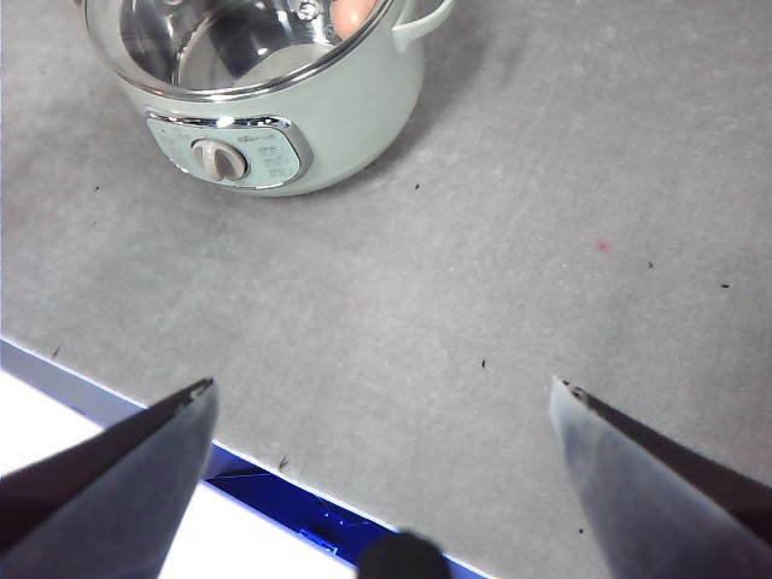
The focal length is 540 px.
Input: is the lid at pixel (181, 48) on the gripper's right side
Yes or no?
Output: no
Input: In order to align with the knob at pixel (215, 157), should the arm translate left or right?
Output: left
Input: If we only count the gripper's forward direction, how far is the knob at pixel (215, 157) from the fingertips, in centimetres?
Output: 27.6 centimetres
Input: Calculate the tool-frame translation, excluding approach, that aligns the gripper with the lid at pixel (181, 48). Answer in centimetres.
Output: 17.7 centimetres to the left, 9.3 centimetres up
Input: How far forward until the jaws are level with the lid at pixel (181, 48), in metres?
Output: 0.382 metres
